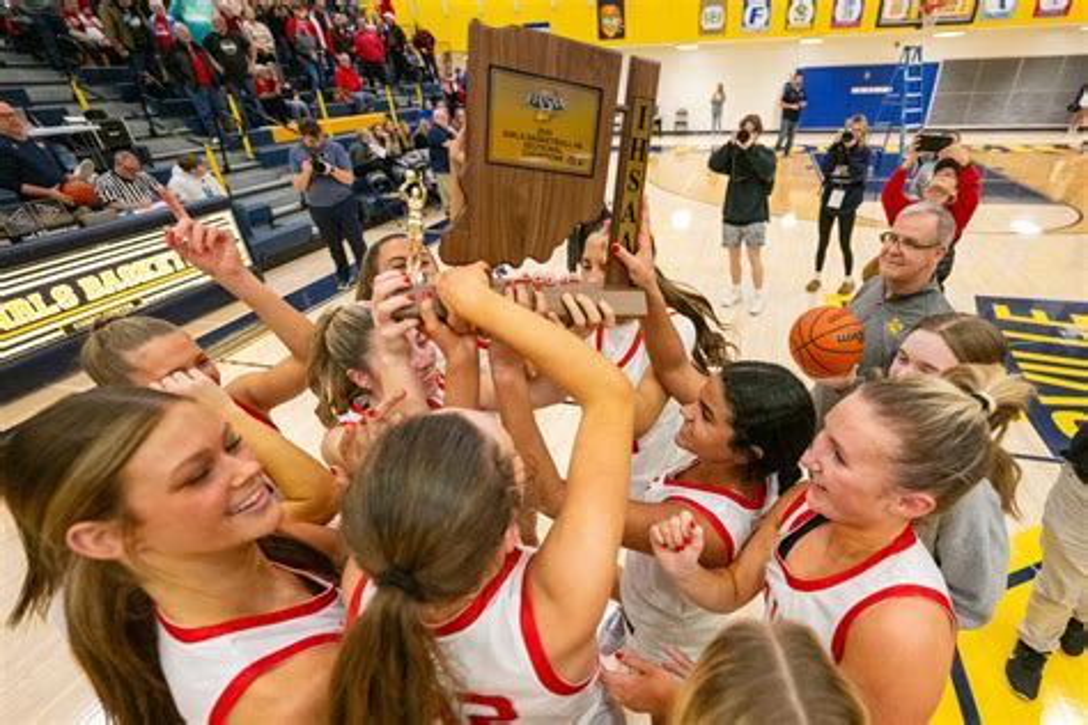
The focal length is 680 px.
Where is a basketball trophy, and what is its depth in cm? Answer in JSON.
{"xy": [549, 154], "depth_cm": 131.5}
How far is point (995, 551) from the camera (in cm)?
143.3
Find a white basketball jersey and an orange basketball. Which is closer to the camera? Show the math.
White basketball jersey: at (662, 593), depth ~ 164.8 cm
Orange basketball: at (827, 342), depth ~ 194.7 cm
Compare the depths: 164.8 < 194.7
Answer: white basketball jersey
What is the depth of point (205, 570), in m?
1.133
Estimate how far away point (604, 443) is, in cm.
109.8
